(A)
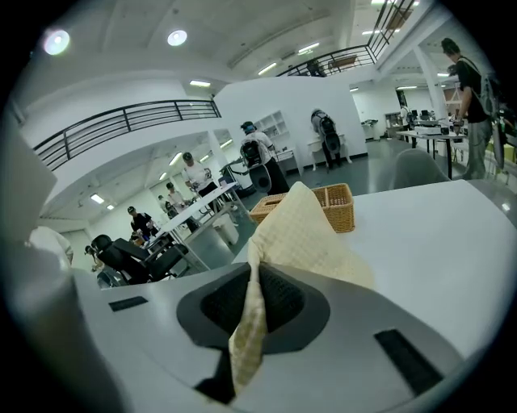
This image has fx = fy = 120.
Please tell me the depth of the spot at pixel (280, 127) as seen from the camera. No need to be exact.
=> 312 centimeters.
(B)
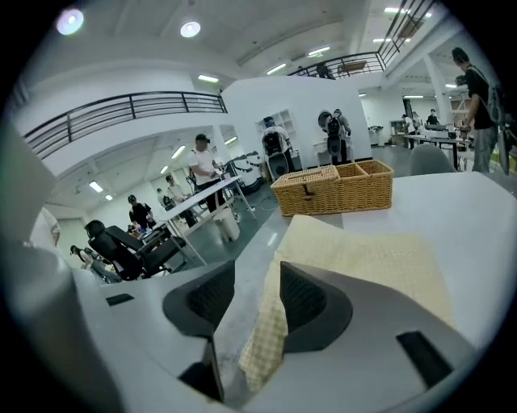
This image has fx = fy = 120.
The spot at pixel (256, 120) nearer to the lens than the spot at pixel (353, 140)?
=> No.
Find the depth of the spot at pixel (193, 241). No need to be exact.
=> 205 centimeters.
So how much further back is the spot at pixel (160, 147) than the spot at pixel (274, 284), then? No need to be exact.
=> 285 centimeters.
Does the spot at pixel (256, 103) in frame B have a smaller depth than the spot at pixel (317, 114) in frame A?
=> No.
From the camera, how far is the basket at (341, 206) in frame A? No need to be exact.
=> 26 centimeters.
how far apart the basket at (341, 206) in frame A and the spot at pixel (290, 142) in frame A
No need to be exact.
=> 358 centimeters.
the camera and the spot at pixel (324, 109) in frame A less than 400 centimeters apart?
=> Yes.
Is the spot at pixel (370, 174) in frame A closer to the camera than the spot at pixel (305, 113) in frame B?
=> Yes.
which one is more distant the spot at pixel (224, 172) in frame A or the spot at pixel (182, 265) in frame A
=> The spot at pixel (224, 172) in frame A.
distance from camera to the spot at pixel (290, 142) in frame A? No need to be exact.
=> 327 centimeters.
